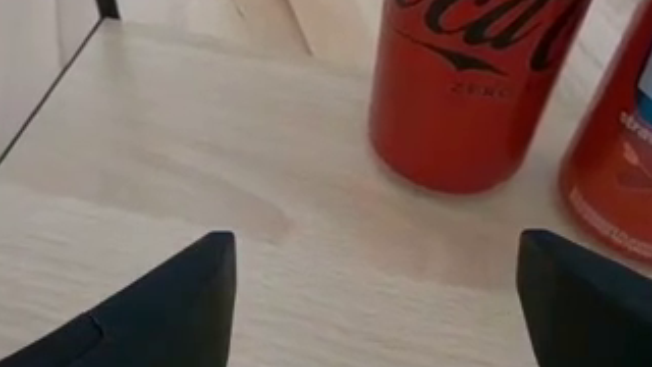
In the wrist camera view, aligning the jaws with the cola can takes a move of 4cm right and 3cm up.
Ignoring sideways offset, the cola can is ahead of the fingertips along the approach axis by 9cm.
